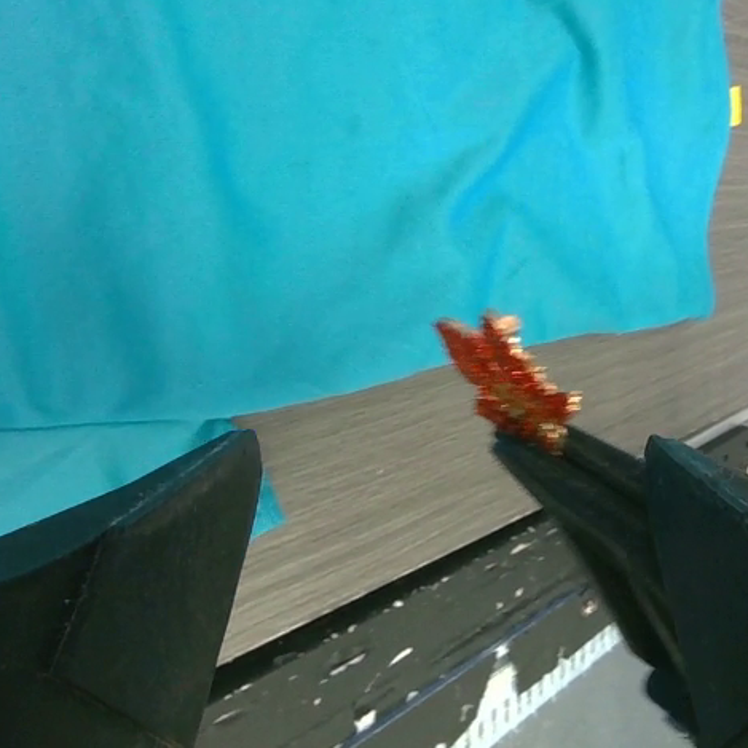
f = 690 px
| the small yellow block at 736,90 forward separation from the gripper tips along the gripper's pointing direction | 36.1 centimeters |
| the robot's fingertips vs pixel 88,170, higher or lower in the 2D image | lower |
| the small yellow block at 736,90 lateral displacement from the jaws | 19.1 centimeters right |
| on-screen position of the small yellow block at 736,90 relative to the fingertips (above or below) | above |
